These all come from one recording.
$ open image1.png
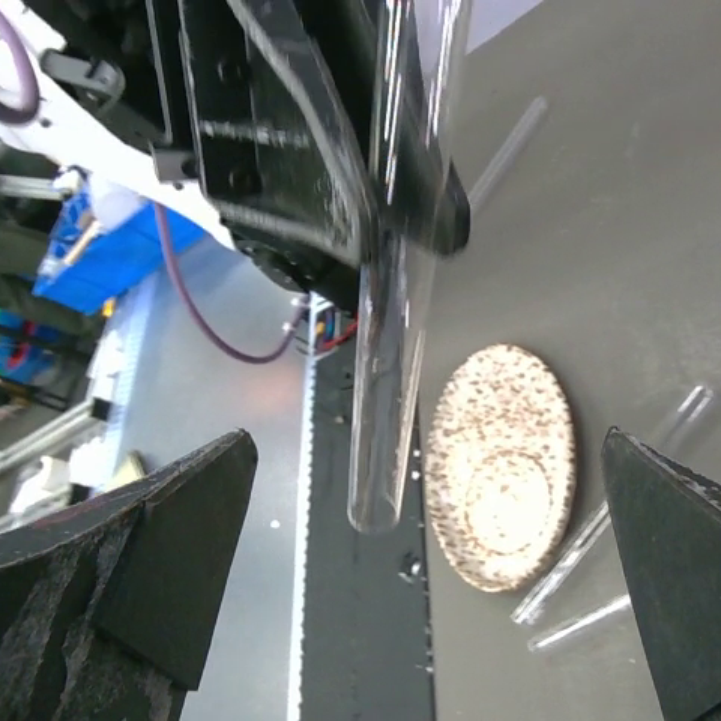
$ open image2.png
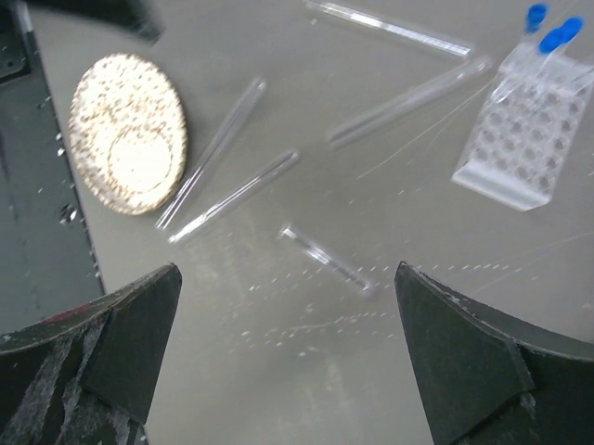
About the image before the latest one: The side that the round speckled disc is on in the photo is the right.
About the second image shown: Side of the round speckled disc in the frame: left.
